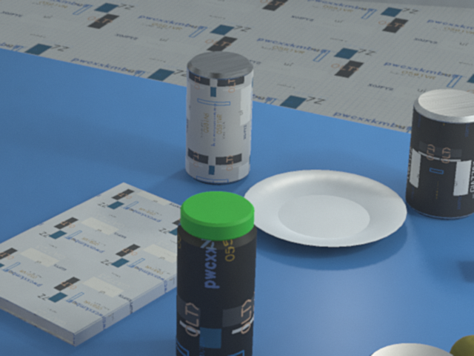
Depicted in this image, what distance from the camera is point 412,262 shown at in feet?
4.330

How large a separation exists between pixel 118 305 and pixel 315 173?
1.031ft

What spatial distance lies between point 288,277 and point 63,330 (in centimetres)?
22.0

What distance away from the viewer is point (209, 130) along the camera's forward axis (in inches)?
55.84

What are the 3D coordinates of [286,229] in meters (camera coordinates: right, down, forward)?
(0.046, 0.049, 1.353)

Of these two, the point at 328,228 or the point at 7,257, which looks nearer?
the point at 7,257

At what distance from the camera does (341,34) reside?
3.754 m

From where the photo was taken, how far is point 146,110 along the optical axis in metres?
1.608

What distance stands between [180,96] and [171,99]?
13mm

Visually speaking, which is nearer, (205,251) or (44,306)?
(205,251)

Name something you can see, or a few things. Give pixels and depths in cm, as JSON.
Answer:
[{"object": "plate", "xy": [326, 208], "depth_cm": 140.2}]

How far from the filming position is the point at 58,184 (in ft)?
4.728

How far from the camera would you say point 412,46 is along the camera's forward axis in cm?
369.1

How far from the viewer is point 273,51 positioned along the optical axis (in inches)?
143.02

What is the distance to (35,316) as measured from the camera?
1.204 metres

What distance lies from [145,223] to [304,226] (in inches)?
5.96

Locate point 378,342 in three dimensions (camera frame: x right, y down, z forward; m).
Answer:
(0.118, 0.137, 1.198)

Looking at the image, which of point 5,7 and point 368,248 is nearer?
point 368,248
